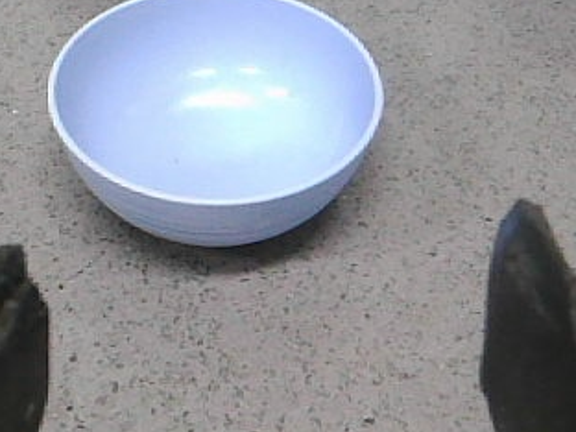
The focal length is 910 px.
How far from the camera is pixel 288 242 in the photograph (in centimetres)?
38.1

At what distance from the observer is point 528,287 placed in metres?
0.11

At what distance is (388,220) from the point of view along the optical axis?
39.1 centimetres

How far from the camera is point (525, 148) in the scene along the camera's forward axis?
0.42 m

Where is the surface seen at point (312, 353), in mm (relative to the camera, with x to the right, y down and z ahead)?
(9, 51, 345)

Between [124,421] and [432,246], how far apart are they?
14.3 cm

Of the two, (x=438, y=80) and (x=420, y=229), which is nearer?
(x=420, y=229)

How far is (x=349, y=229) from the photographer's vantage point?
38.7cm

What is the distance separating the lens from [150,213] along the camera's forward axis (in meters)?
0.33

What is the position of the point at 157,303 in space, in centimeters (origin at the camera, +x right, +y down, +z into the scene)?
(-5.0, 3.3, 35.6)

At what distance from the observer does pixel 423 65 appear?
18.22 inches

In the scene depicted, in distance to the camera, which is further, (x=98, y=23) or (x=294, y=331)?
(x=98, y=23)

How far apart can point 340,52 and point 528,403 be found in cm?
29.4

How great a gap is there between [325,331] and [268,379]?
3.0 cm

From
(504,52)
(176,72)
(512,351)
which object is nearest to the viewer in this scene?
(512,351)

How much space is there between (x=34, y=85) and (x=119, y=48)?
0.07m

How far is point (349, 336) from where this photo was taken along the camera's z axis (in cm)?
35.1

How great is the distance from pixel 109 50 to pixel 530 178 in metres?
0.20

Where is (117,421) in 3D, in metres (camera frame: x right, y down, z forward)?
(-0.059, 0.070, 0.323)

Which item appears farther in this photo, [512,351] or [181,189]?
[181,189]

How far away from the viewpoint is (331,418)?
32.8cm

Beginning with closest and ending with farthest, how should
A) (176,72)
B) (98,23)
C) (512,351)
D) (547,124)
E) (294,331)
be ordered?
(512,351) → (294,331) → (98,23) → (176,72) → (547,124)
